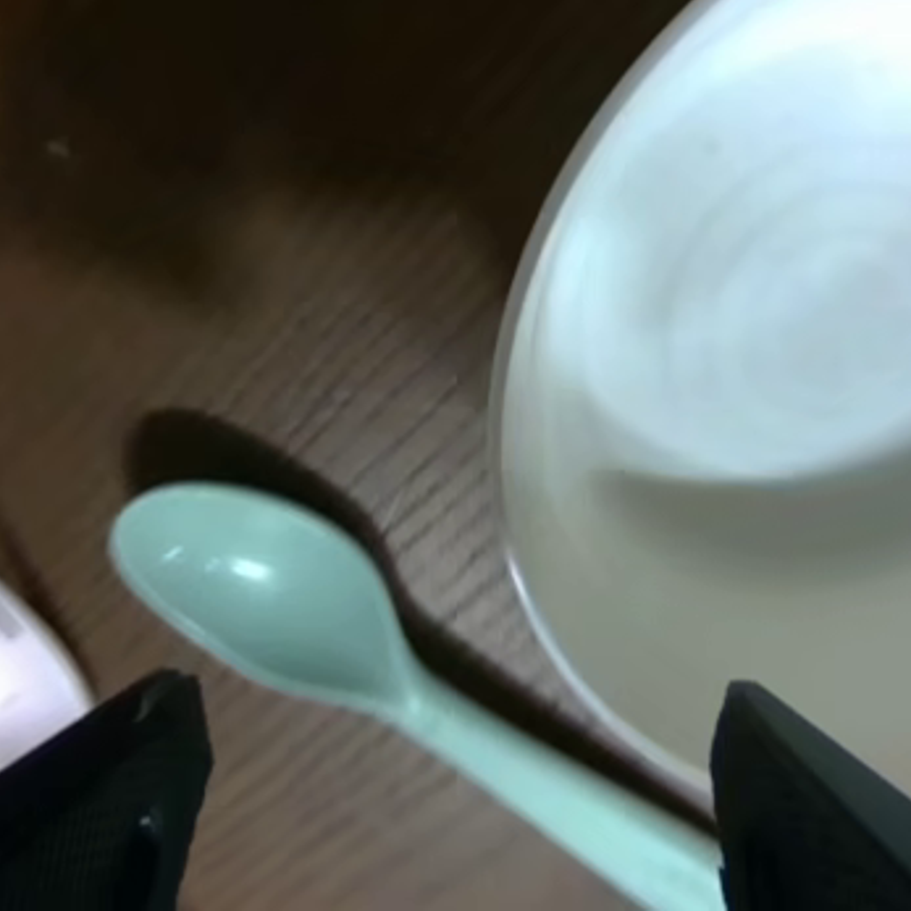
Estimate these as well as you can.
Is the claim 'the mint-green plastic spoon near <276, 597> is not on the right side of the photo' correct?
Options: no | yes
yes
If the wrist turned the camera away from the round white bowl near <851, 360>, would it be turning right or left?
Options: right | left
left
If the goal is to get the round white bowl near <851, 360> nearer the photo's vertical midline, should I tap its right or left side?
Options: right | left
right
